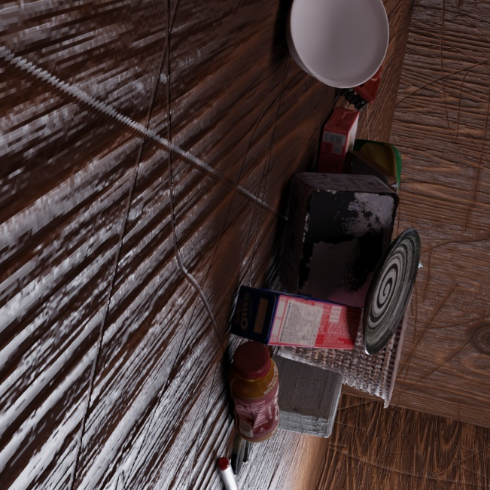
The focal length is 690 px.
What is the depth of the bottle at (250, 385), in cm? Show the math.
Opposite edges: (249, 341), (261, 441)
Physical size across the view: about 11.8 cm
Size in the image = sqrt((261 - 249)^2 + (441 - 341)^2) = 101 px
Distance from the camera = focal length * physical size / size in the image = 690 * 11.8 / 101 = 80.6 cm
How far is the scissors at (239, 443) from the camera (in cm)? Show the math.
Opposite edges: (238, 348), (236, 475)
Physical size across the view: about 17.3 cm
Size in the image = sqrt((238 - 236)^2 + (475 - 348)^2) = 127 px
Distance from the camera = focal length * physical size / size in the image = 690 * 17.3 / 127 = 94.0 cm
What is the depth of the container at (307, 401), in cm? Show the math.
Opposite edges: (273, 356), (329, 436)
Physical size across the view: about 15.1 cm
Size in the image = sqrt((329 - 273)^2 + (436 - 356)^2) = 98 px
Distance from the camera = focal length * physical size / size in the image = 690 * 15.1 / 98 = 106.3 cm
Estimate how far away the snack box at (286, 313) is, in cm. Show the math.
Opposite edges: (232, 311), (357, 333)
Physical size across the view: about 15.0 cm
Size in the image = sqrt((357 - 232)^2 + (333 - 311)^2) = 127 px
Distance from the camera = focal length * physical size / size in the image = 690 * 15.0 / 127 = 81.5 cm
